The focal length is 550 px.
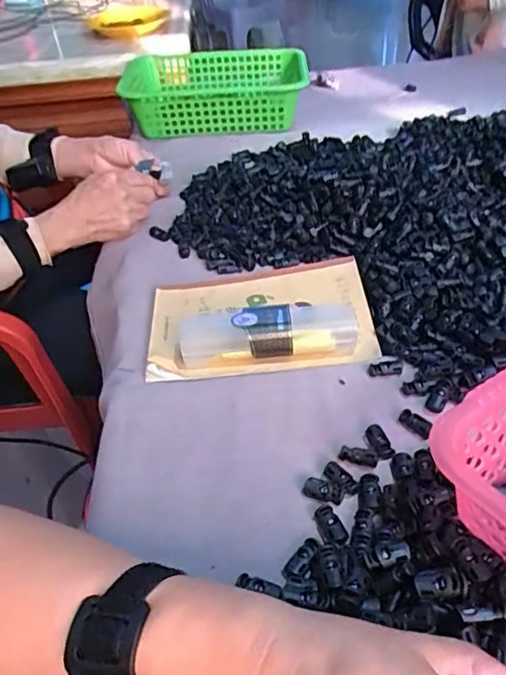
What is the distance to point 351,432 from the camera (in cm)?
41.6

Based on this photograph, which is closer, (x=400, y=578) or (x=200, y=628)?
(x=200, y=628)

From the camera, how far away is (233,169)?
809mm

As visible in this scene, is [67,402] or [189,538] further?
[67,402]

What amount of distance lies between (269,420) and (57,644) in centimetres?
22.3

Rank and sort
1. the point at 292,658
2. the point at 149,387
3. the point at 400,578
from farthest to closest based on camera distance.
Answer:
the point at 149,387
the point at 400,578
the point at 292,658

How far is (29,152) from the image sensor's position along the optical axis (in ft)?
2.741

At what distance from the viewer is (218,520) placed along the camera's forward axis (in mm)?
368

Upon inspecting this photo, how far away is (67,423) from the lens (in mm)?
727

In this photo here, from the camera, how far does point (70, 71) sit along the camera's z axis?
1.607m

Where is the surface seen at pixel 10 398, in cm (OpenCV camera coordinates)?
(-33.9, 8.8, 78.4)

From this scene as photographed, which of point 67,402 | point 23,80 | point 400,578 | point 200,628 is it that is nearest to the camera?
point 200,628

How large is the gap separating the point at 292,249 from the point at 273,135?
0.365m

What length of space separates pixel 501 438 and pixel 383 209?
0.366 m

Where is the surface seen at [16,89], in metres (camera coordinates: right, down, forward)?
(-0.641, -0.668, 1.608)

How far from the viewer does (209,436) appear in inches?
16.73

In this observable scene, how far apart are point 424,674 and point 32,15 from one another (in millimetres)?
2402

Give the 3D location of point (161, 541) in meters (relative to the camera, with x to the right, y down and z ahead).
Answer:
(-0.061, 0.136, 0.359)

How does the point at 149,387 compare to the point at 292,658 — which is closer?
the point at 292,658

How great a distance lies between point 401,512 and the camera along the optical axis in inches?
13.62

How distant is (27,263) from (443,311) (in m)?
0.480

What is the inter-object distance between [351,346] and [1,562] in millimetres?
321

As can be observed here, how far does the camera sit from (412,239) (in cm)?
60.3
